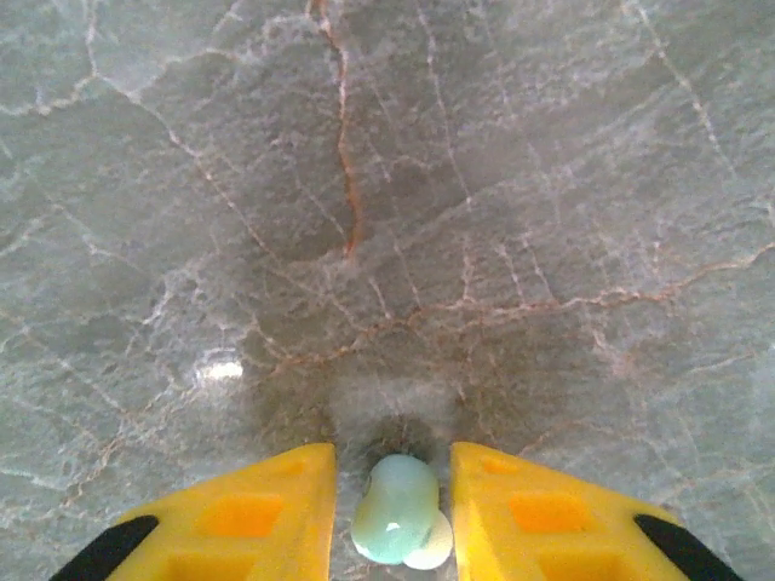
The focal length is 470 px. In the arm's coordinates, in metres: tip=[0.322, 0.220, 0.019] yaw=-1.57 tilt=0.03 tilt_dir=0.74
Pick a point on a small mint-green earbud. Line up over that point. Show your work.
Small mint-green earbud: pixel (397, 510)
Going straight down, the gripper lands at: (394, 464)
Offset right in the image ≈ 0.001 m
Offset up in the image ≈ -0.002 m
Image right, in the arm's axes = (cos(yaw), sin(yaw)) = (cos(-1.57), sin(-1.57)) = (0.001, -1.000)
Image up, in the arm's axes = (-sin(yaw), cos(yaw)) = (1.000, 0.001)
Move = offset right × image right + offset up × image up = 0.001 × (0.001, -1.000) + (-0.002) × (1.000, 0.001) = (-0.002, -0.001) m
Target = tip + move = (0.322, 0.220) + (-0.002, -0.001) = (0.320, 0.219) m
Distance to move = √((-0.002)² + (-0.001)²) = 0.002 m
Lined up before the move (within 0.02 m)? 0.002 < 0.02, so yes
